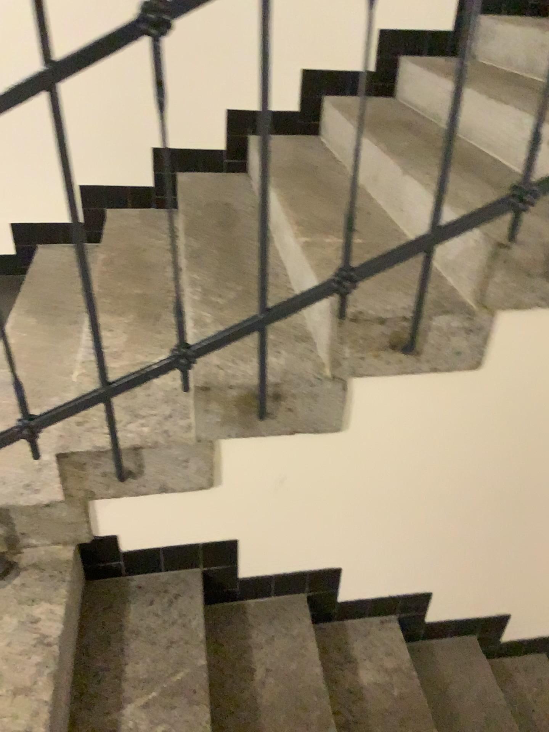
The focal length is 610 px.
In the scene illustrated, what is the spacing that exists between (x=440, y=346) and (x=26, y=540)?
105cm

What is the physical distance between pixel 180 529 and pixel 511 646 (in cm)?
130

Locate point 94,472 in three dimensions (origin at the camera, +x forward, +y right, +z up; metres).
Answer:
(1.35, -0.40, -0.25)

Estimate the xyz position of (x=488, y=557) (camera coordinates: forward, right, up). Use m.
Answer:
(1.81, 0.64, -0.60)

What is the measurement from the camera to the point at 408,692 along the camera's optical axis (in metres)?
1.72

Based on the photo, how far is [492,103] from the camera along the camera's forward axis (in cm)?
205

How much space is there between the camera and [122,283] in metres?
2.00

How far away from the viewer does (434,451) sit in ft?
4.99

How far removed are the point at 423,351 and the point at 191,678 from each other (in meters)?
0.89

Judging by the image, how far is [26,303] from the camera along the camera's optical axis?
7.12 feet

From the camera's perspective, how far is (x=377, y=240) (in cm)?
159

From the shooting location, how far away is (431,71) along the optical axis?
2277mm

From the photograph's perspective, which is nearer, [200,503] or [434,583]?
[200,503]

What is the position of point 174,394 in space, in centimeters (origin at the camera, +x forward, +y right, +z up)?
(147, -24, -9)

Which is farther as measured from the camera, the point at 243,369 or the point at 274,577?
the point at 274,577

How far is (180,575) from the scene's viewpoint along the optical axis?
1.62 m

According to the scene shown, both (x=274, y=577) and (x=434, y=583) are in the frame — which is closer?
(x=274, y=577)

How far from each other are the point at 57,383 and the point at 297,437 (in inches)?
30.2

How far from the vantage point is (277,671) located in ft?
5.09

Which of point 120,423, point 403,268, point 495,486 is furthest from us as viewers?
point 495,486

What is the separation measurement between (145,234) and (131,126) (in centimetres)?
45

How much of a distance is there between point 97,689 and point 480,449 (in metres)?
1.06

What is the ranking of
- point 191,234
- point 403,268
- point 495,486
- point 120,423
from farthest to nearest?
point 191,234 → point 495,486 → point 120,423 → point 403,268
